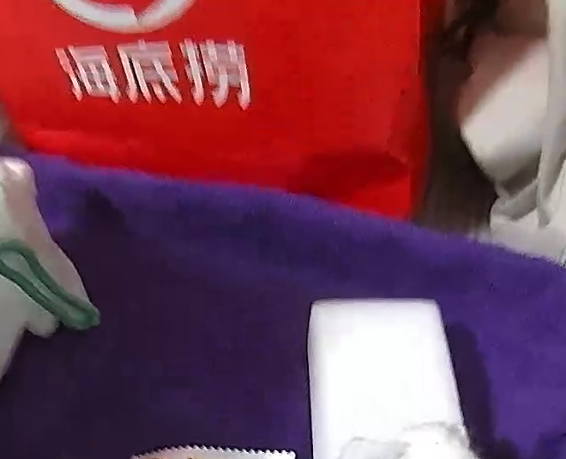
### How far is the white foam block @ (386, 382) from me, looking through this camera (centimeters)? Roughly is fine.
17 centimeters

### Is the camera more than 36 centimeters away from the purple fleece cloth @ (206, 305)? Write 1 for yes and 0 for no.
0

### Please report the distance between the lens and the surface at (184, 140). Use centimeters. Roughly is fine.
24 centimeters

